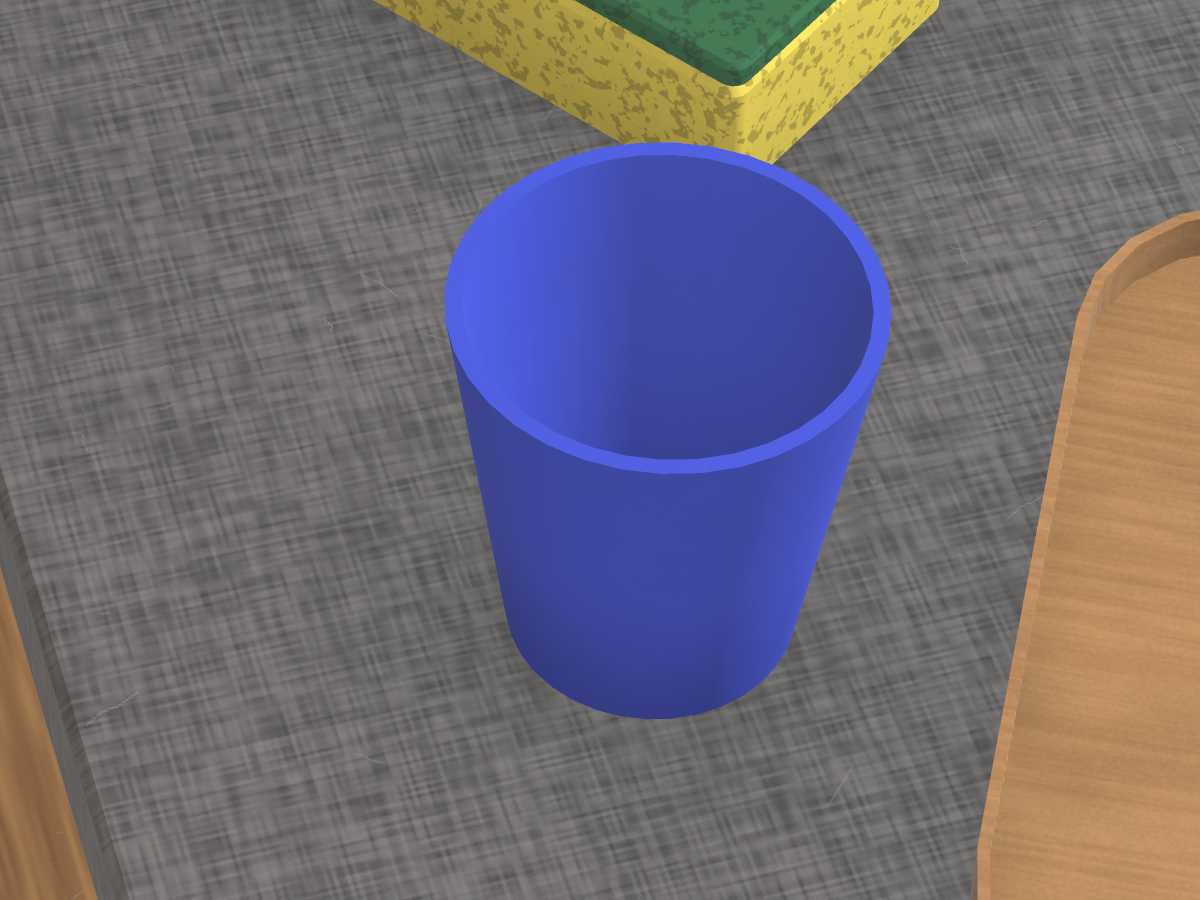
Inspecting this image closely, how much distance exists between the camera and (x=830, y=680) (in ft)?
2.810

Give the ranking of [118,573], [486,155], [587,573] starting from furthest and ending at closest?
[486,155] > [118,573] > [587,573]

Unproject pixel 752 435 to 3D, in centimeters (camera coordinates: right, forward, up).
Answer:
(2.7, 86.1, 0.3)

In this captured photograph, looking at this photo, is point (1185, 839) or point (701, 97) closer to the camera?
point (1185, 839)

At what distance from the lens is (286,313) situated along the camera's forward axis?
90.9 cm

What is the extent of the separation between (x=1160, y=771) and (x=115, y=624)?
7.30 inches

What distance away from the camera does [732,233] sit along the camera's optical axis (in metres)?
0.837

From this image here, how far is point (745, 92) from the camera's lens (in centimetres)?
90.8

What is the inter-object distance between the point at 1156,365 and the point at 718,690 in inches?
4.55

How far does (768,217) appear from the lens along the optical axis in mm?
831

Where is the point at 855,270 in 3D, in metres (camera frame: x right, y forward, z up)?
(0.043, 0.816, 0.030)

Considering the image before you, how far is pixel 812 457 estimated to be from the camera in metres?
0.794

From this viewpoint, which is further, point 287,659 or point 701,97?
point 701,97

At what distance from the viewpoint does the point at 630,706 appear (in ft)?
2.778

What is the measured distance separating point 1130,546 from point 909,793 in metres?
0.068

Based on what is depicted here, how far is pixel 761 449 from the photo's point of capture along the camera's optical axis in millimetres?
786

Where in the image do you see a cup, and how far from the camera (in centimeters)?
(662,364), 85.9 centimeters

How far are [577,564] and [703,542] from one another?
0.078 ft
